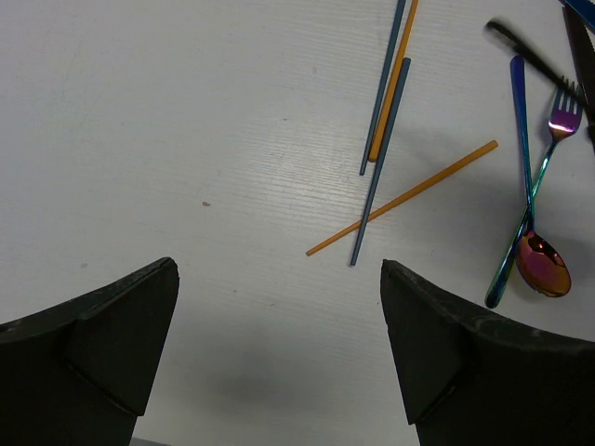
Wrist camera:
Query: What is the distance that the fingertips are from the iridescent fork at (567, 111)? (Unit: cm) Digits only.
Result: 30.1
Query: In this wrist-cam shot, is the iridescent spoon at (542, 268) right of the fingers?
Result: yes
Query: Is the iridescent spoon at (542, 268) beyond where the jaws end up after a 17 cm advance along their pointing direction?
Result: no
